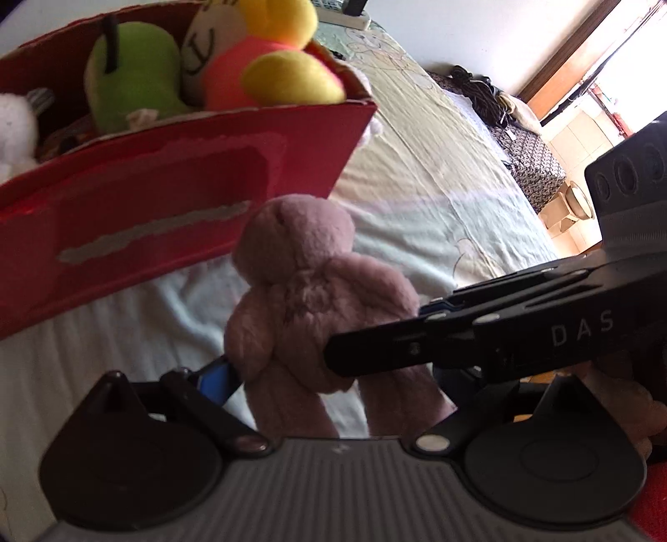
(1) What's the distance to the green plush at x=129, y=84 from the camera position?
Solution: 12.2 cm.
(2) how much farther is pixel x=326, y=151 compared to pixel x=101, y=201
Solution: 6.6 cm.
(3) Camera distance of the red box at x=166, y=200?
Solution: 13.3 cm.
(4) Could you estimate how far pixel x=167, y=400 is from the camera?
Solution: 7.9 cm.
